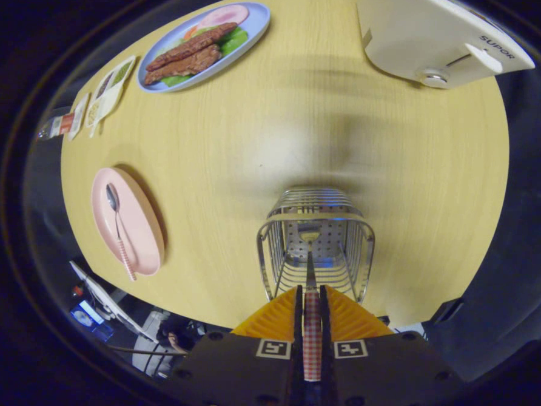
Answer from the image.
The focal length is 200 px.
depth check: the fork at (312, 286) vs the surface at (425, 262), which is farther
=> surface at (425, 262)
